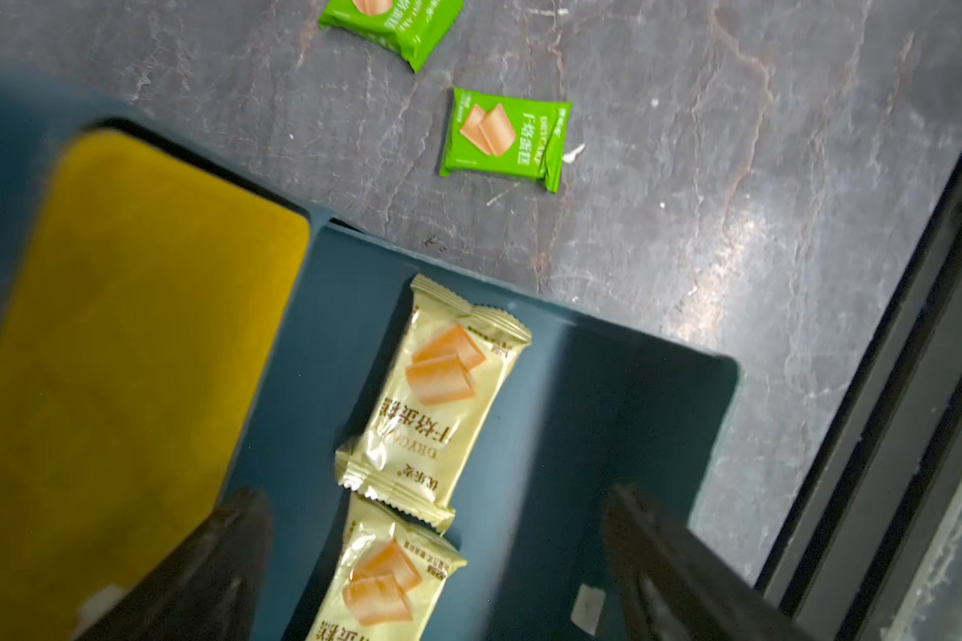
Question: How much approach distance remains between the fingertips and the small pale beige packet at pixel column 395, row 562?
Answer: 0.039m

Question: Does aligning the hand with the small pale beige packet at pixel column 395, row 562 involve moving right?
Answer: no

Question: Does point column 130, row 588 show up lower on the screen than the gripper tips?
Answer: yes

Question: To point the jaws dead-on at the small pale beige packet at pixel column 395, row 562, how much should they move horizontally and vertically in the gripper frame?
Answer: left: 0.016m, down: 0.088m

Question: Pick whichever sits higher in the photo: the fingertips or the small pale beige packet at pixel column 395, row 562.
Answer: the fingertips

